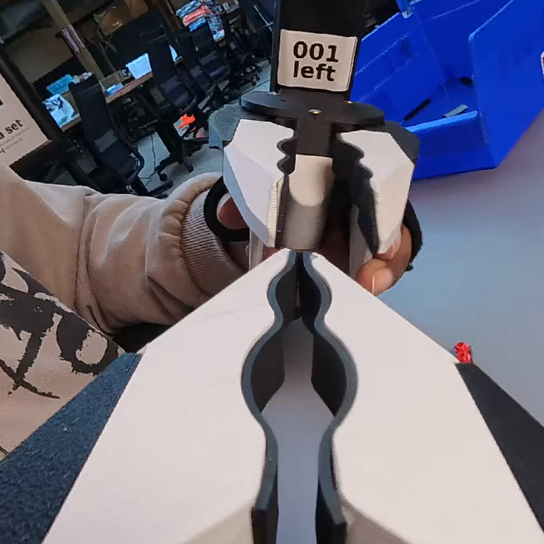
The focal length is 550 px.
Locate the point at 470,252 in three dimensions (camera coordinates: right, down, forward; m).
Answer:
(0.129, -0.011, 0.346)

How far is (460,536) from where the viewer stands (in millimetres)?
63

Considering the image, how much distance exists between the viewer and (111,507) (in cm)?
6.9

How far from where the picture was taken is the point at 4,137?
770 millimetres

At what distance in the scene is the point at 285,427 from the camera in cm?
29.1

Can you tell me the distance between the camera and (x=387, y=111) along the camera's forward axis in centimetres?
63.3

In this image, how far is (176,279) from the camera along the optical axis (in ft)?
1.25

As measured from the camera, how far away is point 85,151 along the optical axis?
3814 millimetres

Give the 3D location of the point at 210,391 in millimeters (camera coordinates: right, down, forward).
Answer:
(-10, 20, 88)

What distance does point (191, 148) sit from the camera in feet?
16.85

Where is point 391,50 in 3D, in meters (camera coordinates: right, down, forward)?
(0.141, -0.254, 0.641)

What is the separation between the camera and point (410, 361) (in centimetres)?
9.3
